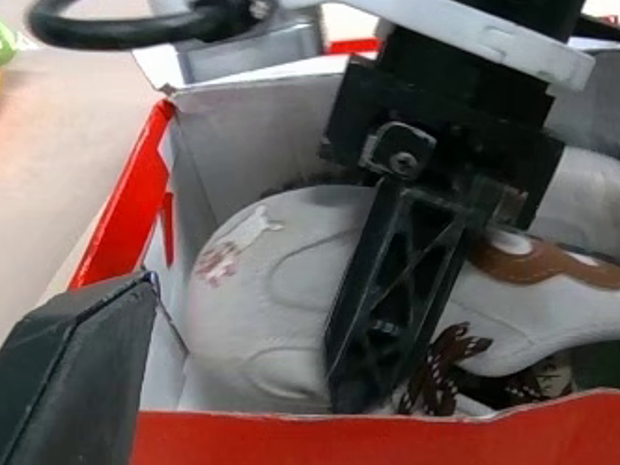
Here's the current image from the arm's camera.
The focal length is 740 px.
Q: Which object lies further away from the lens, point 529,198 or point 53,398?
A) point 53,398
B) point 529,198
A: B
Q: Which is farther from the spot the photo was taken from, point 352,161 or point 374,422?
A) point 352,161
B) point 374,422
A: A
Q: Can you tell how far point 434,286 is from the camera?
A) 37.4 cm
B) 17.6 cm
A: B
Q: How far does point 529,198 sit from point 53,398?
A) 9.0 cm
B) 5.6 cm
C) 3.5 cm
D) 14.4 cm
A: D
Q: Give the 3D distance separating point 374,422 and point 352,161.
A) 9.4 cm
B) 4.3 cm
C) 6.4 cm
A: C
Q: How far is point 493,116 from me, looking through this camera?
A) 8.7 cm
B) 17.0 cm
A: B
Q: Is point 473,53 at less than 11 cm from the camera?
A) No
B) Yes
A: A
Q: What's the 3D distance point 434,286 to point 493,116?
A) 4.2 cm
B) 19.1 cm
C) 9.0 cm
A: A
